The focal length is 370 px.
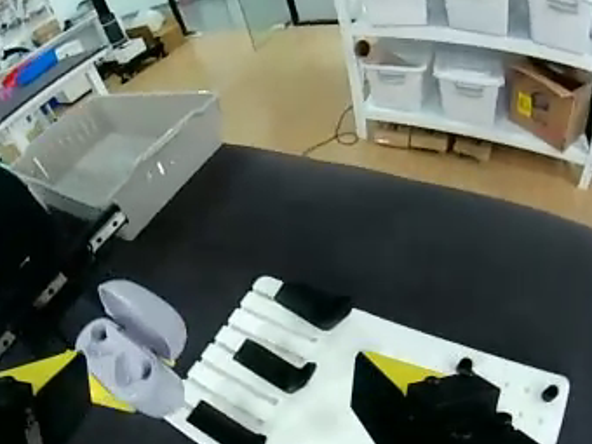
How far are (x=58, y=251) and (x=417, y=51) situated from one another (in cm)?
173.5

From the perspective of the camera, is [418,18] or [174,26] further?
[174,26]

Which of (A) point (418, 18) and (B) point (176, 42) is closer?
(A) point (418, 18)

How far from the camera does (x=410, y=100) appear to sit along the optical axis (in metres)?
1.56

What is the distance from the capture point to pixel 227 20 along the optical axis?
372.6 cm

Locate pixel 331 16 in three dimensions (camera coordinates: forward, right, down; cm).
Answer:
(324.0, 42.5, -201.9)

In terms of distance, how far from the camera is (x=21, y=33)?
10.326ft

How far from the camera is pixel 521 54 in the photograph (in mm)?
1275

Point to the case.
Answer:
[134,357]

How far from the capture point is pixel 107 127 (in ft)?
2.12

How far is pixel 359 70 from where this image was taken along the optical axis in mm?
1544

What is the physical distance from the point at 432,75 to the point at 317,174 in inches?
53.96

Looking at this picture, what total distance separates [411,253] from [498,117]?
1484mm

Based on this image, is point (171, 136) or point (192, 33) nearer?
point (171, 136)

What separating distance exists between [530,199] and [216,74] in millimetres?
2430

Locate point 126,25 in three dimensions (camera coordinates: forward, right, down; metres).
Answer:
(3.613, -1.927, -2.397)

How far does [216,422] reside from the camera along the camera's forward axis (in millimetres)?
225

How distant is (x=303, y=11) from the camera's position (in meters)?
3.30
